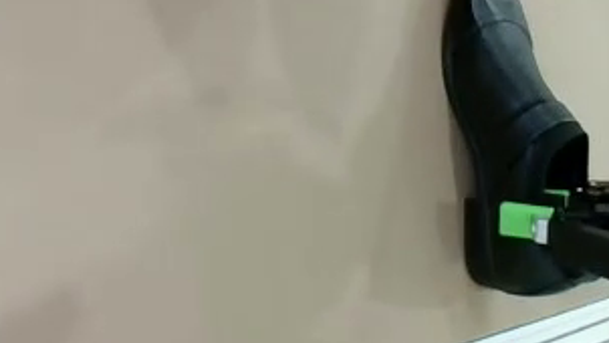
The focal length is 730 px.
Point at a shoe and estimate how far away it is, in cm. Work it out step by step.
Location: (527, 146)
Opposite edges: (460, 130), (572, 117)
Size in the image = sqrt((572 - 460)**2 + (130 - 117)**2) = 113 px
Physical size ~ 8.7 cm
Distance from the camera = focal length * physical size / size in the image = 730 * 8.7 / 113 = 56.2 cm
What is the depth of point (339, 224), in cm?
51.2
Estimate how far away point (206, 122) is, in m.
0.450
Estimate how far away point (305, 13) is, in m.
0.486
